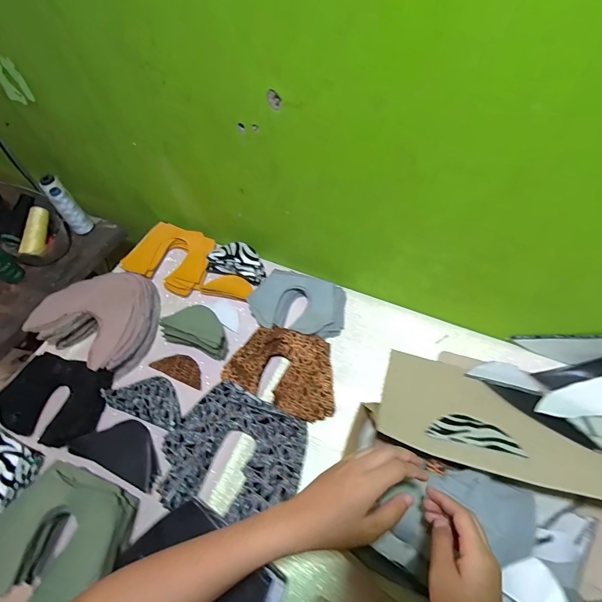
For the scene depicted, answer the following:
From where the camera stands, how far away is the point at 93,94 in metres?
0.622

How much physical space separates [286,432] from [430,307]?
32.8 cm

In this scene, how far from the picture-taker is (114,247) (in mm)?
818

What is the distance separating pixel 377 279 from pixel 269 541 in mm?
448

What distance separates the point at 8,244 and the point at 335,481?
806mm

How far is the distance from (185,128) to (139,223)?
317 millimetres

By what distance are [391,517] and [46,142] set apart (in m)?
0.954

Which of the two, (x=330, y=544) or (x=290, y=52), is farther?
(x=290, y=52)

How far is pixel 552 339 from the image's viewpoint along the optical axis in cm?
53.5

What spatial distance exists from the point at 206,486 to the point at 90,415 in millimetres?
224

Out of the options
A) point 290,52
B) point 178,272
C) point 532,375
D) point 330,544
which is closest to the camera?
point 330,544

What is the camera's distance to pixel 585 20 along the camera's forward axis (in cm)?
27.6

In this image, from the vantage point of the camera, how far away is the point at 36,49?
592 mm

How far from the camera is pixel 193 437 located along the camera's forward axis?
0.528 meters

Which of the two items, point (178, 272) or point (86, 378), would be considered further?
point (178, 272)

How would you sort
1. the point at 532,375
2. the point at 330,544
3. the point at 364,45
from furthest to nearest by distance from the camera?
the point at 532,375 > the point at 364,45 > the point at 330,544

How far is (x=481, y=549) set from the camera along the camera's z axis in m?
0.305

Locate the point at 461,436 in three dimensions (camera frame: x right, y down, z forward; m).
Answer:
(0.208, 0.174, 0.456)

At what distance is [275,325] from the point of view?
2.029 ft

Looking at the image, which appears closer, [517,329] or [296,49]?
[296,49]

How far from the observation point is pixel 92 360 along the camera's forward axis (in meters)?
0.595

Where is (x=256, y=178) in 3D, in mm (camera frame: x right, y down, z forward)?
(-70, -193, 558)

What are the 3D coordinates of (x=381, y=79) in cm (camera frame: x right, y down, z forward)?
(8.5, -23.2, 37.1)
